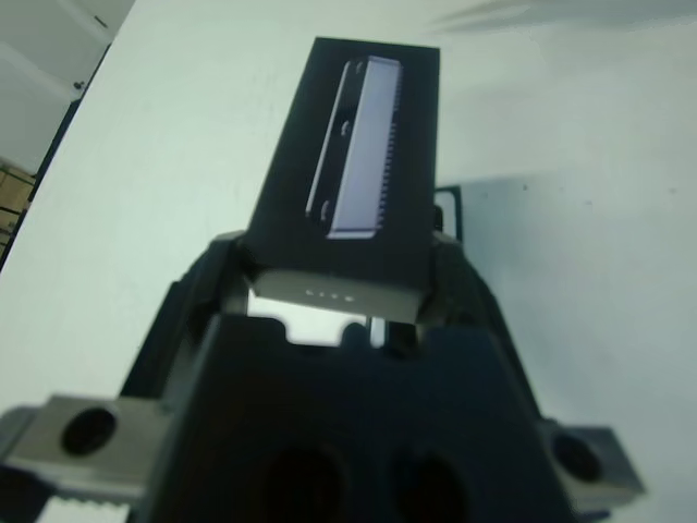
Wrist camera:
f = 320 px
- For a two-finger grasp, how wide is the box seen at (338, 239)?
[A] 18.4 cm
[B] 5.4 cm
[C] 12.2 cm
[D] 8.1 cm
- B
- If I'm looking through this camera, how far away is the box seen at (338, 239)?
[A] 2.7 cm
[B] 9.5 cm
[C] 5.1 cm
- B
